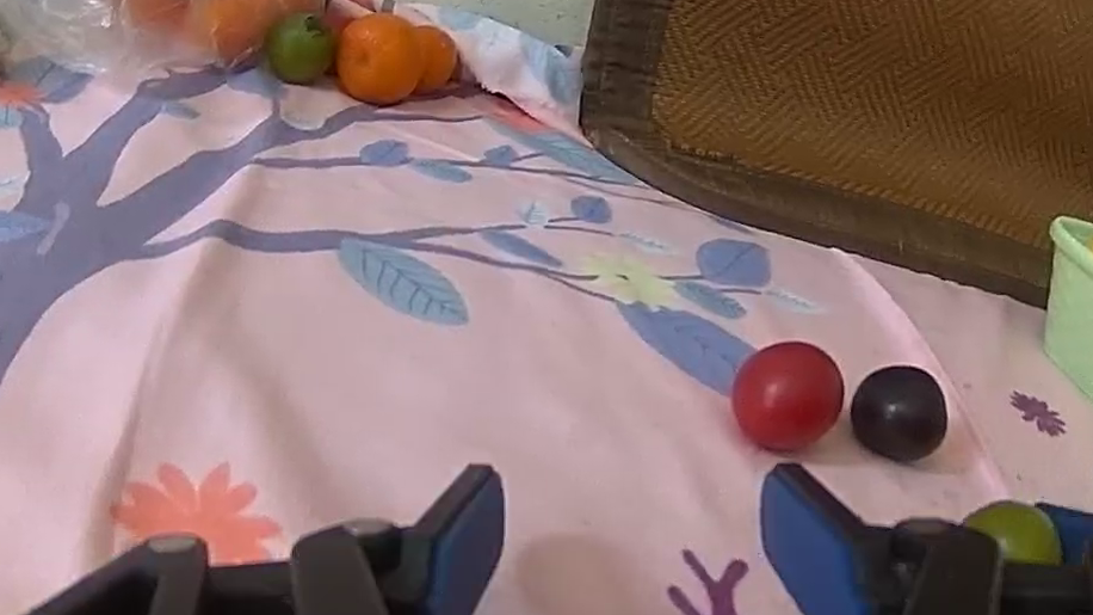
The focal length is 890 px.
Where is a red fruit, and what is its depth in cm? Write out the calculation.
Position in the image: (786, 392)
Endpoints: (746, 436), (827, 355)
Size in pixels = sqrt((827 - 746)^2 + (436 - 355)^2) = 115 px
Physical size: about 3.0 cm
Depth = focal length * physical size / size in pixels = 890 * 3.0 / 115 = 23.2 cm
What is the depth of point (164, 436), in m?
0.156
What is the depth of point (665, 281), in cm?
29.5
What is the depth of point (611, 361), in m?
0.242
